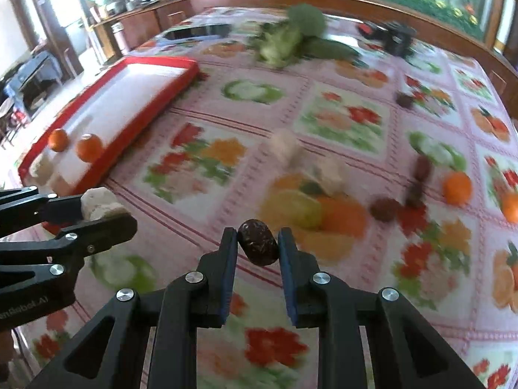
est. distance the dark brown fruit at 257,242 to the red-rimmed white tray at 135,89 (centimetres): 33
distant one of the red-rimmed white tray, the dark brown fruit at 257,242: red-rimmed white tray
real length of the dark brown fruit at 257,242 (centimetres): 3
